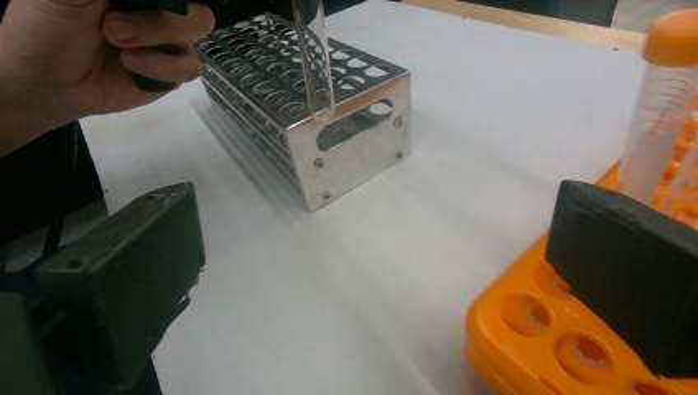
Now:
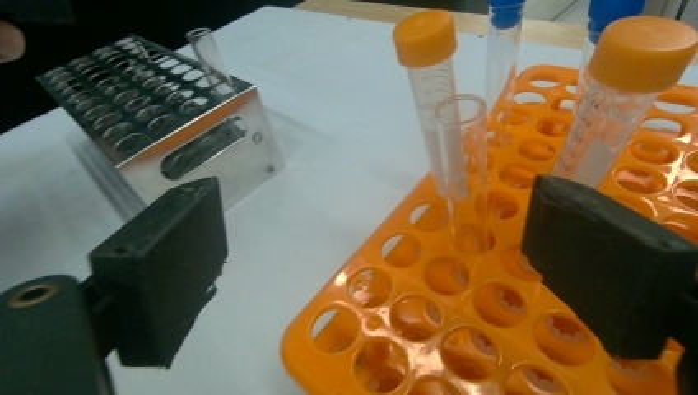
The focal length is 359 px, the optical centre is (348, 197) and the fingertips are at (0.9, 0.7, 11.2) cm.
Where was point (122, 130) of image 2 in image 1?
[282, 97]
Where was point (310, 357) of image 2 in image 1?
[505, 335]
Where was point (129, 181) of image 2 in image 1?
[289, 146]
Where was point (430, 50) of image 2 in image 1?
[689, 51]
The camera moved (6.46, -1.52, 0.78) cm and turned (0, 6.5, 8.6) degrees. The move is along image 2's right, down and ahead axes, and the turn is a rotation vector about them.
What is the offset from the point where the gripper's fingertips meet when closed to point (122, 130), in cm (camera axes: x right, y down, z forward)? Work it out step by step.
Same point in image 1: (282, 97)
Lens distortion: small
With the camera's turn undone = (282, 97) rotated by (0, -6.5, -8.6) degrees = (224, 108)
Disparity in x = 224 - 122 = 102 px
Pixels from centre = 224 - 348 = -124 px
Depth = (focal length * move right - pixels from centre * move ahead) / disparity = (359 * 6.46 - (-124) * 0.78) / 102 = (2319.14 - (-96.72)) / 102 = 2415.86 / 102 = 23.7 cm
Right of the camera ~ -15.1 cm
Down from the camera ~ -4.4 cm
From the fingertips = (right, down, depth) - fingertips = (-15.1, -4.4, 23.7) - (0.9, 0.7, 11.2) = (-16.0, -5.1, 12.5) cm
Between the fingers? no
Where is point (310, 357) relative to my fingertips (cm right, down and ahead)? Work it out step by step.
Same point in image 1: (505, 335)
Lens distortion: small
With the camera's turn undone = (505, 335) rotated by (0, -6.5, -8.6) degrees = (476, 308)
Disparity in x = 476 - 310 = 166 px
Pixels from centre = 476 - 348 = 128 px
Depth = (focal length * move right - pixels from centre * move ahead) / disparity = (359 * 6.46 - 128 * 0.78) / 166 = (2319.14 - 99.84) / 166 = 2219.3 / 166 = 13.4 cm
Right of the camera = (x - centre x) * depth / focal length = (310 - 348) * 13.4 / 359 = -1.4 cm
Down from the camera = (y - centre y) * depth / focal length = (357 - 197) * 13.4 / 359 = 6.0 cm
From the fingertips = (right, down, depth) - fingertips = (-1.4, 6.0, 13.4) - (0.9, 0.7, 11.2) = (-2.3, 5.3, 2.2) cm
Between the fingers? no
